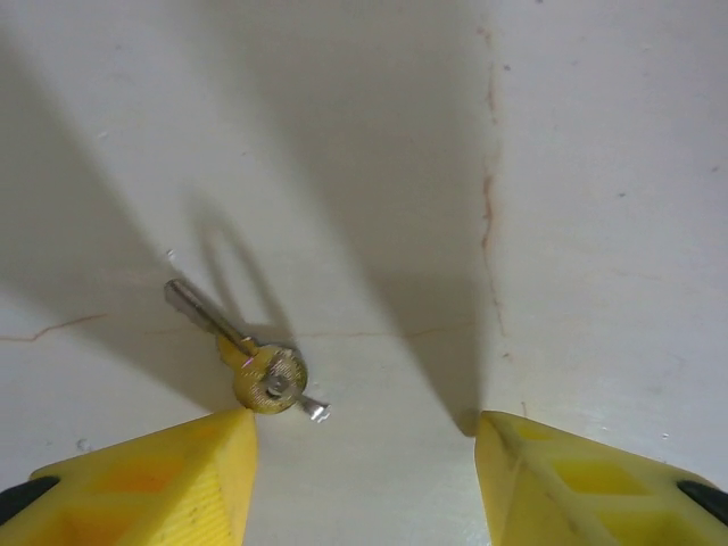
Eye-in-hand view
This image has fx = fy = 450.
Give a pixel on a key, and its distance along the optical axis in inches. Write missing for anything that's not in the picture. (233,339), 3.5 inches
